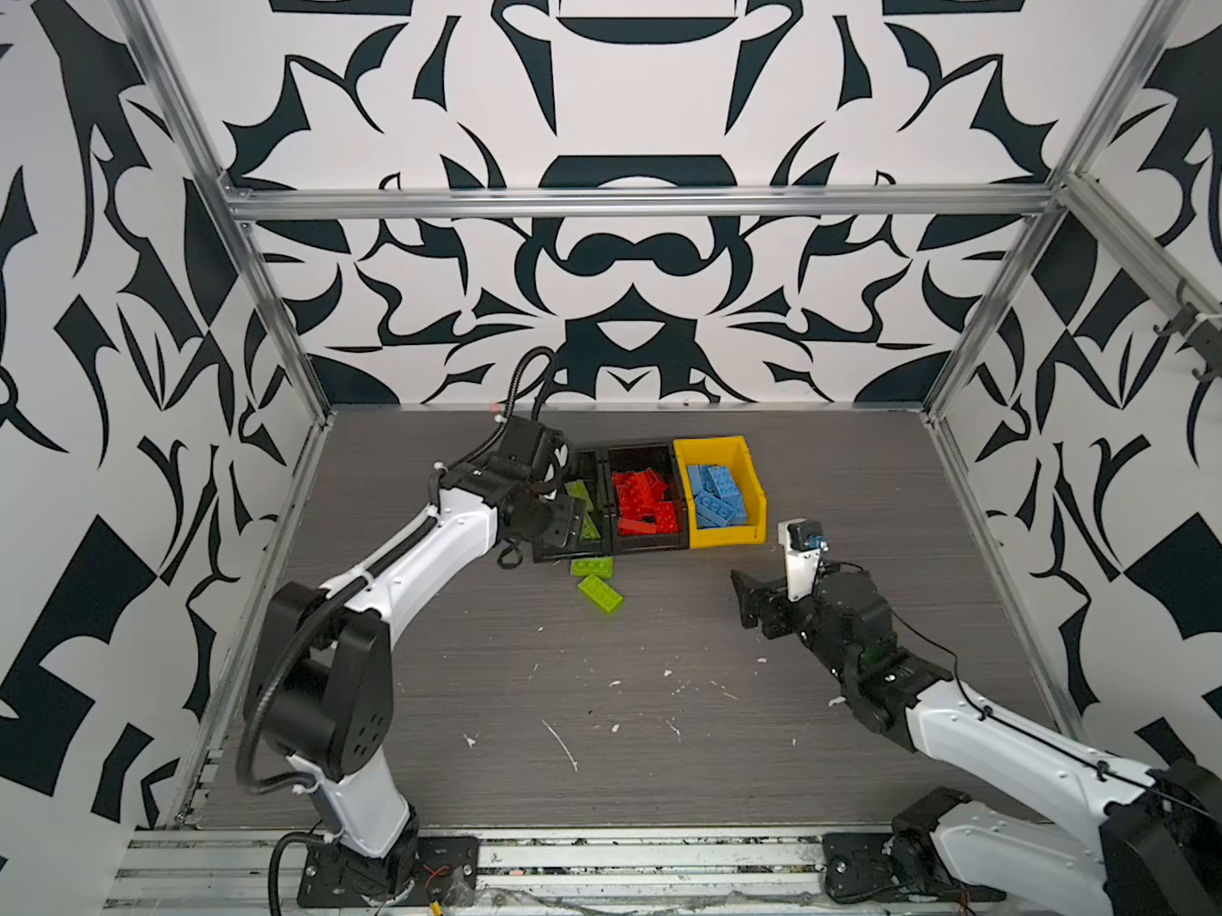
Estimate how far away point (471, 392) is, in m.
1.258
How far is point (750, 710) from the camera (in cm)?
87.9
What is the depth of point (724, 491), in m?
1.063
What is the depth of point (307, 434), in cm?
126.8
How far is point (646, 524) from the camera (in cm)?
104.7
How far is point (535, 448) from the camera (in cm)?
71.5
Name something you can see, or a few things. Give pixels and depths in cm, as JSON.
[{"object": "blue lego", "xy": [720, 501], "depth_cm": 105.1}, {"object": "red lego cluster", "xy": [644, 507], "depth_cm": 104.5}, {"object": "yellow bin", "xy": [731, 452], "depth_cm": 110.7}]
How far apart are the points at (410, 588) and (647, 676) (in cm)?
48.0
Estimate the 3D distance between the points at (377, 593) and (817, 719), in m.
0.639
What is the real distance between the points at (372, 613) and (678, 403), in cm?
90.4
